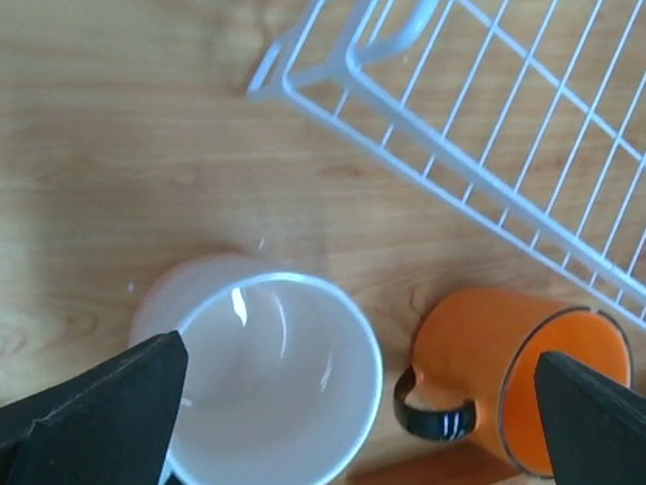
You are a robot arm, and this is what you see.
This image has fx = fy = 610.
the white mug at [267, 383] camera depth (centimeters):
31
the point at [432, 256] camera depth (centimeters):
35
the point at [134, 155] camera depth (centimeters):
27
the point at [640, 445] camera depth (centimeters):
9
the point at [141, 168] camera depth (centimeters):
28
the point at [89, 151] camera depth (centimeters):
27
